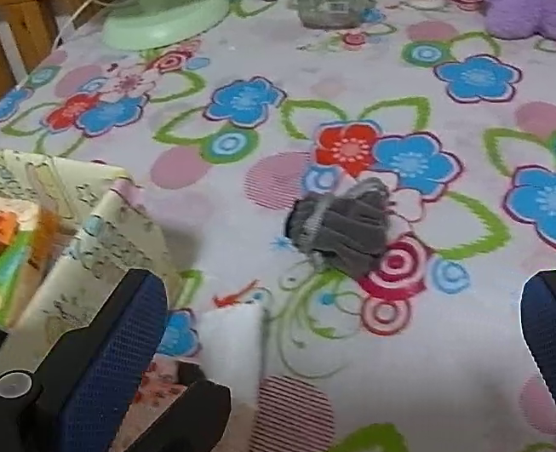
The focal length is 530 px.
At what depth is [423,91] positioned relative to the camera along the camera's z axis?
453 mm

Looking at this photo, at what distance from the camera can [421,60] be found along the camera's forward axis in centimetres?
49.1

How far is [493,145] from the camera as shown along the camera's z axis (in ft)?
1.27

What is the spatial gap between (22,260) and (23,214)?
2.9 cm

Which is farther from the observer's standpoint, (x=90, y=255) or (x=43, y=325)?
(x=90, y=255)

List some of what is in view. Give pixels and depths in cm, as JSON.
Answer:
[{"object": "white rolled cloth", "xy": [232, 342], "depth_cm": 28.0}, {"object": "grey knitted glove", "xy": [343, 223], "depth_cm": 31.0}, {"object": "yellow fabric box", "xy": [109, 227], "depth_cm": 25.5}]

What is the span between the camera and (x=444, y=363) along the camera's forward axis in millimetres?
272

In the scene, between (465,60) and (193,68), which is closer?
(465,60)

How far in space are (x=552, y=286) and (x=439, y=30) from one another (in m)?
0.51

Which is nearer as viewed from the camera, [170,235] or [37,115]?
[170,235]

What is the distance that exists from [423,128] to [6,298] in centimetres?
33.5

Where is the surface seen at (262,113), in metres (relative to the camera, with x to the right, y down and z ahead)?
(-0.014, -0.100, 0.463)

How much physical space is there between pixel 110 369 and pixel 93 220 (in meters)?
0.16

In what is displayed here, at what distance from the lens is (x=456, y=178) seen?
0.37 metres

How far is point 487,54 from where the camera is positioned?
0.48 metres

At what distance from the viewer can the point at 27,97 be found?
22.10 inches

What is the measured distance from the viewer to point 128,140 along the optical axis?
0.47 metres

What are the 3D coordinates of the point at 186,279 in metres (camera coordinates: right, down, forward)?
(-0.061, 0.036, 0.343)
